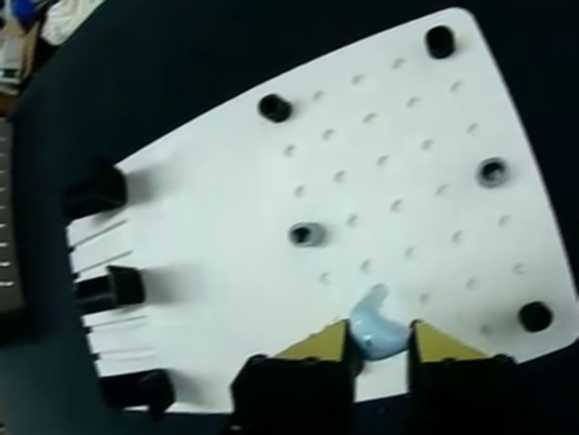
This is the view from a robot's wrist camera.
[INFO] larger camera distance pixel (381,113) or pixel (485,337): pixel (381,113)
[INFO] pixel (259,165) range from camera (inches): 7
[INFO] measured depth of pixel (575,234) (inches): 5
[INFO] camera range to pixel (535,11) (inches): 5
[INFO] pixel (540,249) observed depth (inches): 5
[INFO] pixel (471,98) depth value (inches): 5
